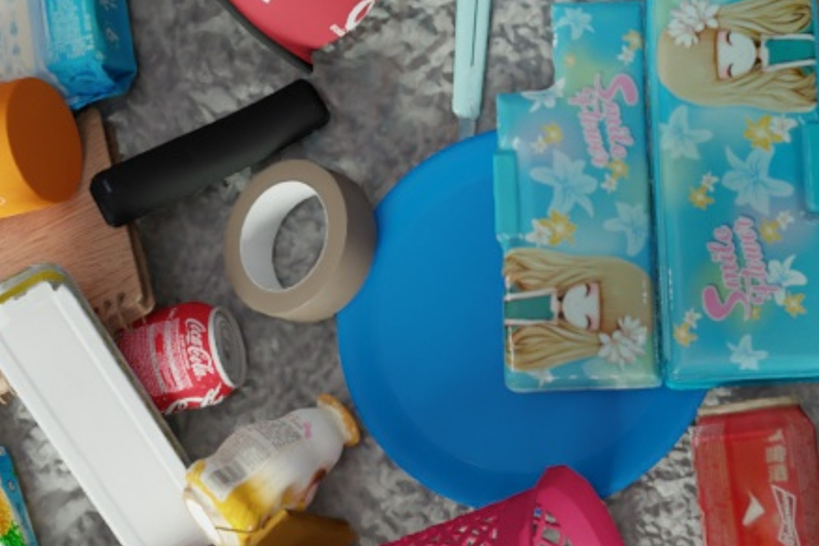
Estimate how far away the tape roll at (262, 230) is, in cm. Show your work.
Edges: (302, 159), (302, 323)
Physical span across the view ≈ 9.8 cm
Span in pixels = 323 - 159 = 164 px
Focal length ≈ 1720 px
Depth = focal length × physical span / span in pixels = 1720 × 9.8 / 164 = 102.8 cm
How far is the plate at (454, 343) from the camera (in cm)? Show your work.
Edges: (383, 197), (619, 491)
Physical span across the view ≈ 22.0 cm
Span in pixels = √((619 - 383)² + (491 - 197)²) = 377 px
Depth = focal length × physical span / span in pixels = 1720 × 22.0 / 377 = 100.4 cm
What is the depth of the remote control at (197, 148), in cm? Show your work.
Edges: (96, 206), (324, 101)
Physical span across the view ≈ 15.2 cm
Span in pixels = √((324 - 96)² + (206 - 101)²) = 251 px
Depth = focal length × physical span / span in pixels = 1720 × 15.2 / 251 = 104.2 cm
